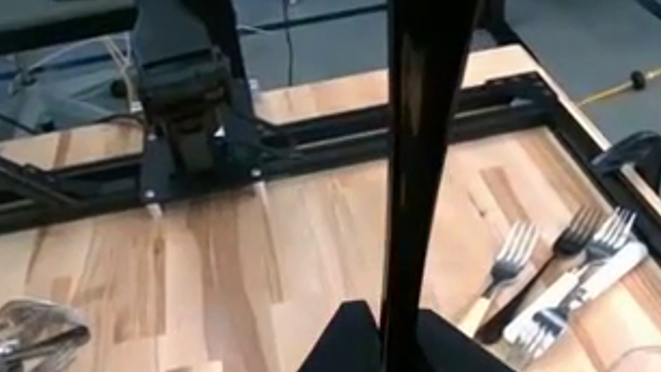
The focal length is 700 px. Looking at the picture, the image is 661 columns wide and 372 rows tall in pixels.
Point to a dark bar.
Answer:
(424,42)

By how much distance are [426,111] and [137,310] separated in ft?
1.853

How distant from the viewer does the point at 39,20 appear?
996mm

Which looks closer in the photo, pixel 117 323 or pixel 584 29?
pixel 117 323

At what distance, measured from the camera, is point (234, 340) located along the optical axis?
21.92 inches

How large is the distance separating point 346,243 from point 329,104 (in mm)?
243

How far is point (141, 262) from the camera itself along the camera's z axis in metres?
0.646

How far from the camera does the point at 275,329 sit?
562mm

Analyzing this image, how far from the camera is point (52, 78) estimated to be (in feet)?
8.814

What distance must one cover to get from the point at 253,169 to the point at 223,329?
0.193 metres

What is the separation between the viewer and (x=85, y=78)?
8.745 ft

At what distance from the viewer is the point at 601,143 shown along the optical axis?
27.35 inches

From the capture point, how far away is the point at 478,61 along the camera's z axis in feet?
2.817

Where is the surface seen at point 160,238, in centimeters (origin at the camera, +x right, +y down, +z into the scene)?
(-16.2, 5.1, 66.9)

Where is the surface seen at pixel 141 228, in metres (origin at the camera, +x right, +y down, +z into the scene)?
(-0.185, 0.042, 0.687)

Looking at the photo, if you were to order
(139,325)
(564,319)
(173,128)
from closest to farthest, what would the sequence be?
(564,319) → (139,325) → (173,128)

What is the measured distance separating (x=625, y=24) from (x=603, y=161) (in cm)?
238.0

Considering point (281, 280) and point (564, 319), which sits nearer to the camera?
point (564, 319)
